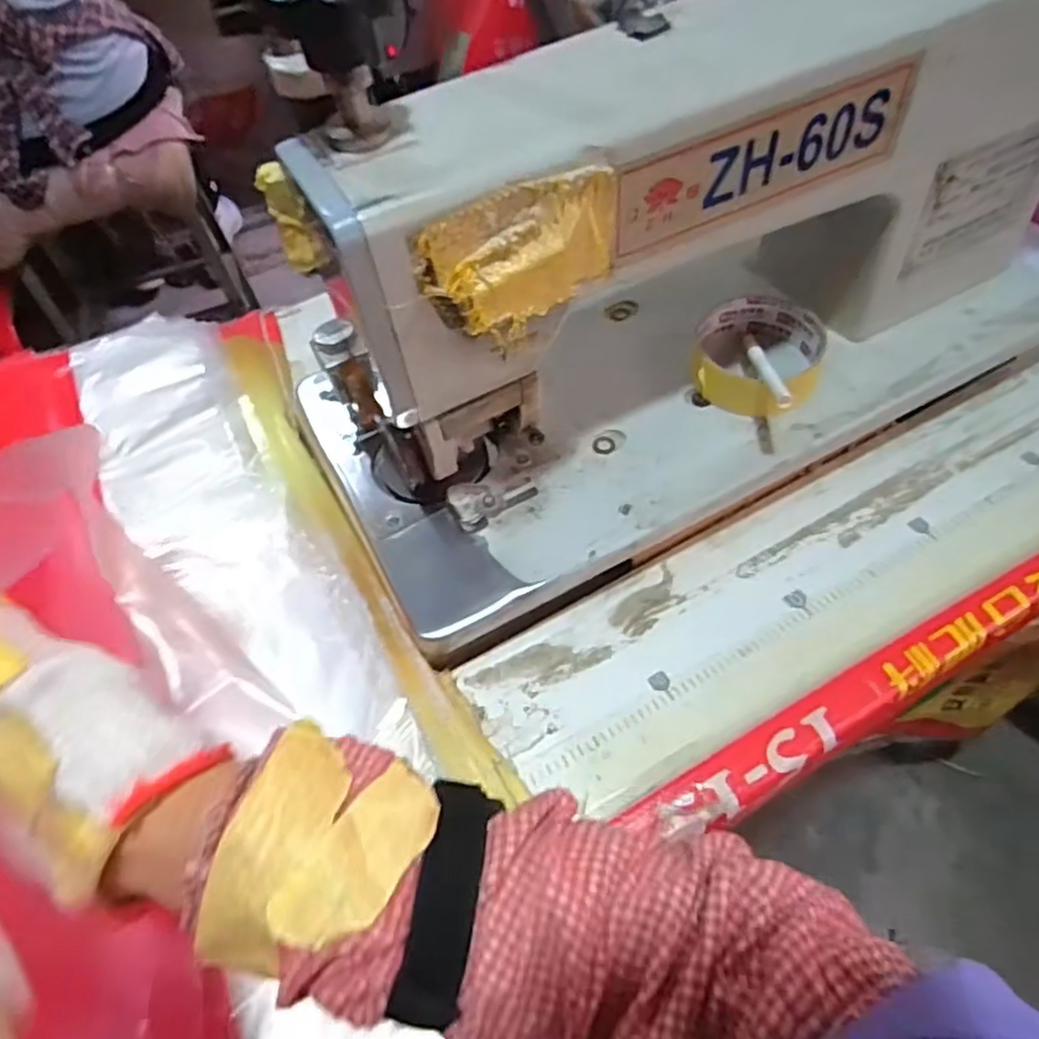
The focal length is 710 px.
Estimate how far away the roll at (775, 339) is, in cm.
46.4
